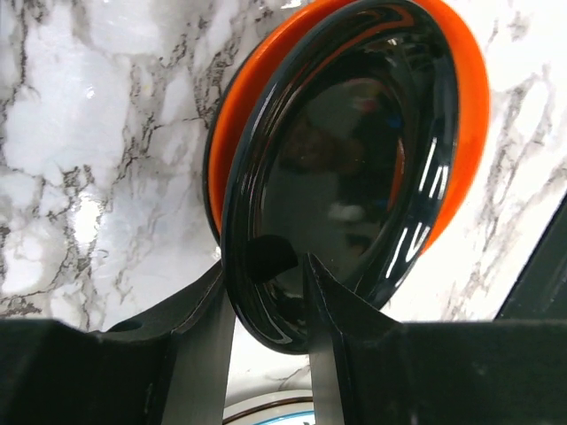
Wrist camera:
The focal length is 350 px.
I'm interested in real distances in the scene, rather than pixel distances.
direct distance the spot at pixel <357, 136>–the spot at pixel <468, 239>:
154mm
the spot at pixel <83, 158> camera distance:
145mm
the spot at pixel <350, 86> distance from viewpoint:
154mm
